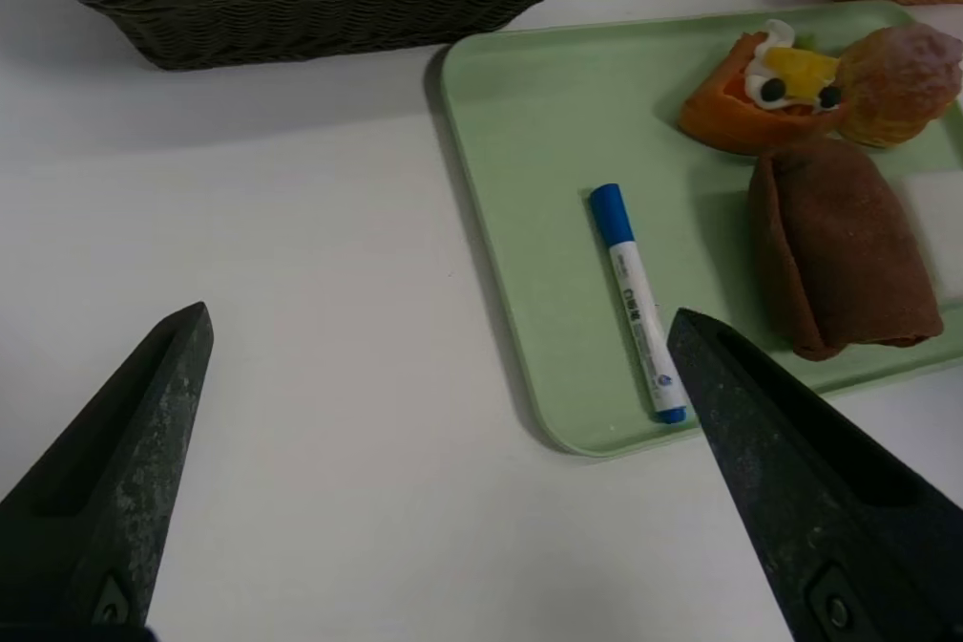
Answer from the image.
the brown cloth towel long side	4.6 in.
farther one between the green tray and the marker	The green tray.
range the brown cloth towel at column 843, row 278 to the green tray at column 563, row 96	7.7 in.
